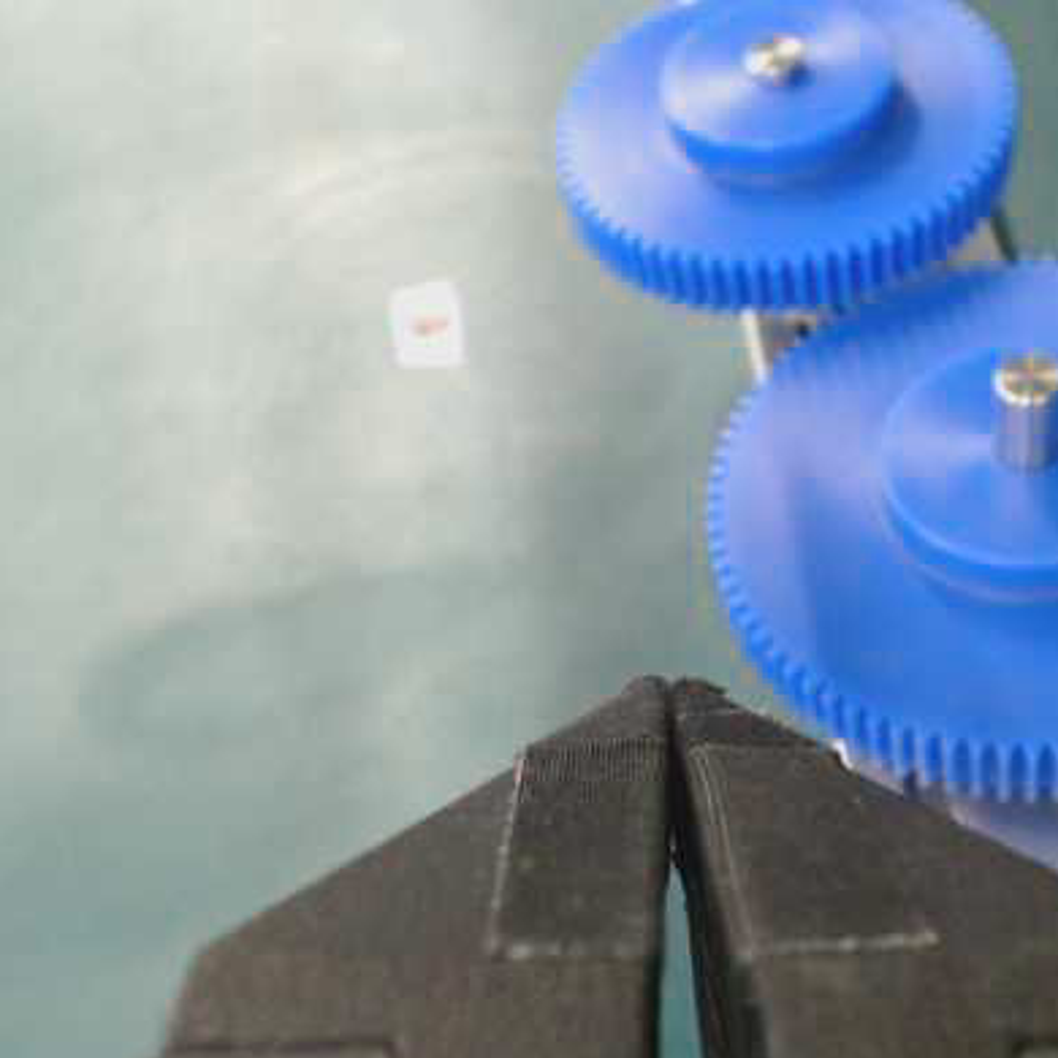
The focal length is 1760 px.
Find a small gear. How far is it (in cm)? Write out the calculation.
Pixel: (779, 155)
Edge pixels: (560, 155), (1010, 155)
Apparent size = 1010 - 560 = 450 px
Real size: about 9.5 cm
Depth = focal length * real size / apparent size = 1760 * 9.5 / 450 = 37.2 cm
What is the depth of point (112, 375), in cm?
46.0
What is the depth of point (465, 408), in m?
0.432
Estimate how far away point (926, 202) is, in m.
0.348
